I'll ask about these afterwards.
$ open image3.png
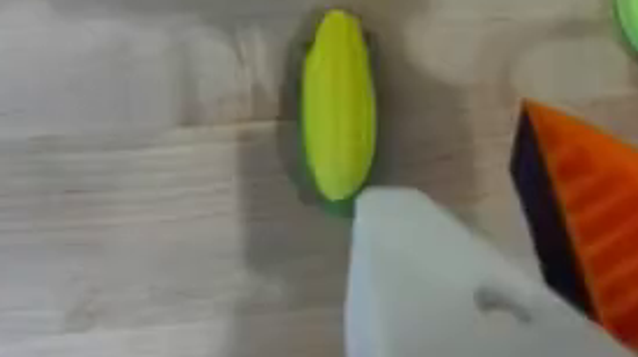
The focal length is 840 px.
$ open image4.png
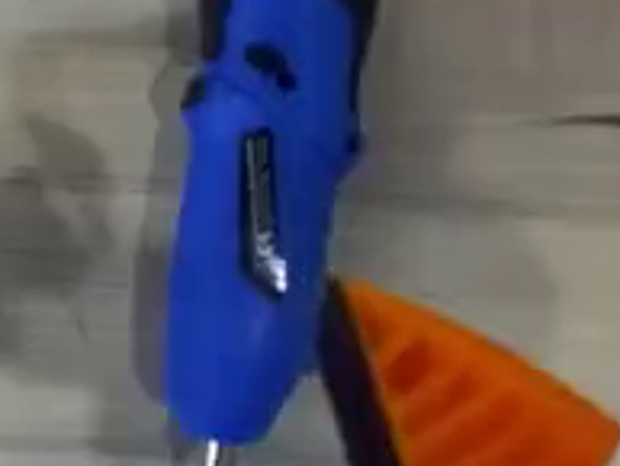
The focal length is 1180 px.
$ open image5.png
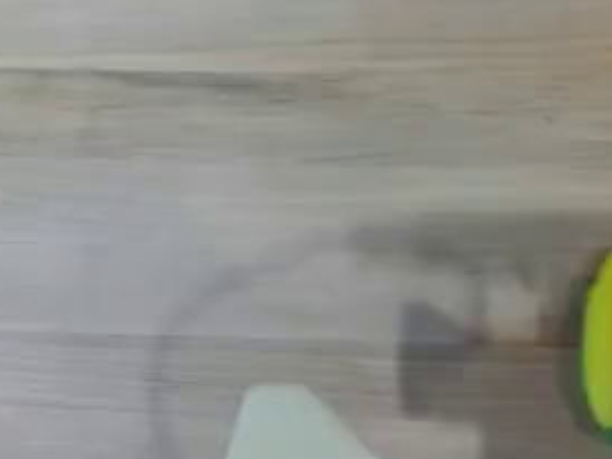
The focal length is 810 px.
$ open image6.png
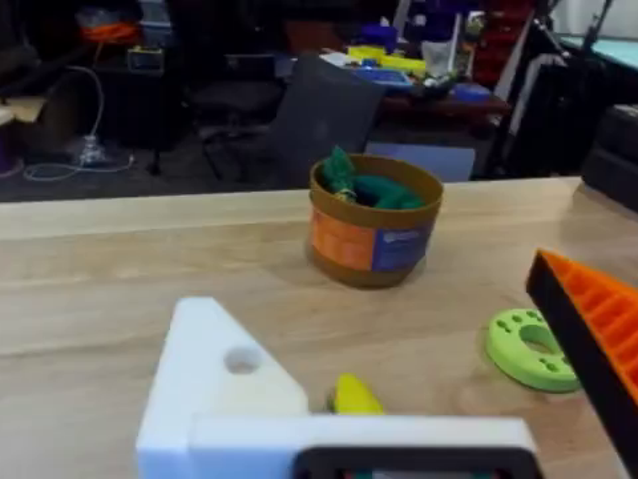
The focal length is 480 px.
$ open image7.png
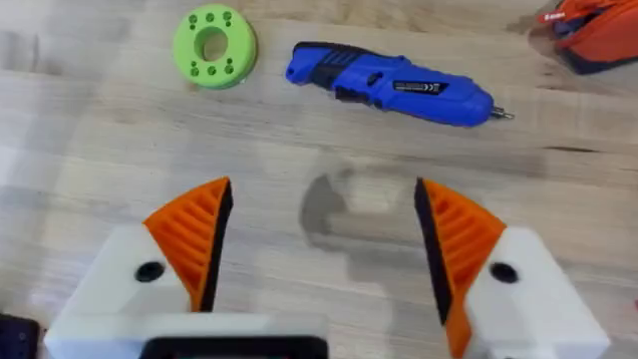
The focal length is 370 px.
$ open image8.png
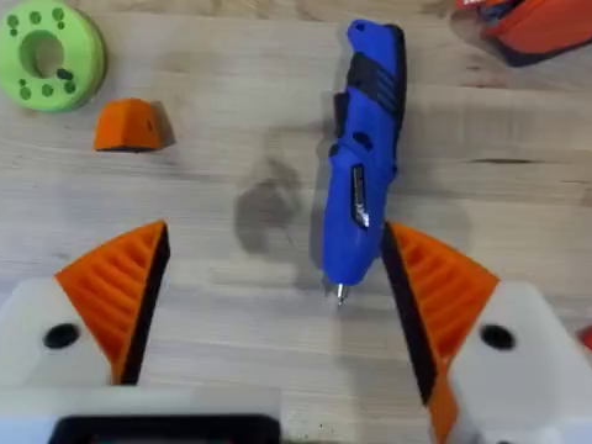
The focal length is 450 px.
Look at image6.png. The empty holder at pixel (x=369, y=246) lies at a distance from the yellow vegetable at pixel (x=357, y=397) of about 6 in.
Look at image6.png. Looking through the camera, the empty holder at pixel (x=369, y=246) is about 19 in away.
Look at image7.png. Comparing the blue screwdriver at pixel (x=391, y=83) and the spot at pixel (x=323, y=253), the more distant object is the spot at pixel (x=323, y=253).
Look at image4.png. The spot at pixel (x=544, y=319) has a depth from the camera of 16 in.
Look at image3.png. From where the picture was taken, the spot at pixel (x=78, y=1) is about 15 in away.
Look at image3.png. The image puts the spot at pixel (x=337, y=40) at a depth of 15 in.
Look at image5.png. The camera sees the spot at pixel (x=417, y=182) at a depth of 16 in.
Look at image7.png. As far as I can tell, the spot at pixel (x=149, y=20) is 16 in from the camera.
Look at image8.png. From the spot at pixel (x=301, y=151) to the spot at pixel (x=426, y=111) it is 4 in.
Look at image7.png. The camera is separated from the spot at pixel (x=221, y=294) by 16 in.
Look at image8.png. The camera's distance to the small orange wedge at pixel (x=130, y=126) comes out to 12 in.
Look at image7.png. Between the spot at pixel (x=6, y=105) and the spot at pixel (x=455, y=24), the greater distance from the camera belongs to the spot at pixel (x=6, y=105).
